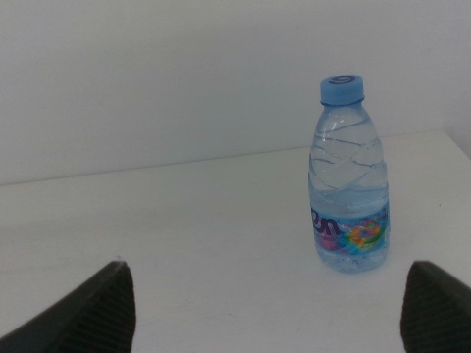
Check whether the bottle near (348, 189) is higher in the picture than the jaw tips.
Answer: yes
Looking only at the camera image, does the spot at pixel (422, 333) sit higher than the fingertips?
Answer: no
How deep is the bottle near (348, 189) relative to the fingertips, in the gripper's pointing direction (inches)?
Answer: roughly 8.3 in
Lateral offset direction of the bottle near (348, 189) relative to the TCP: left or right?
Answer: right
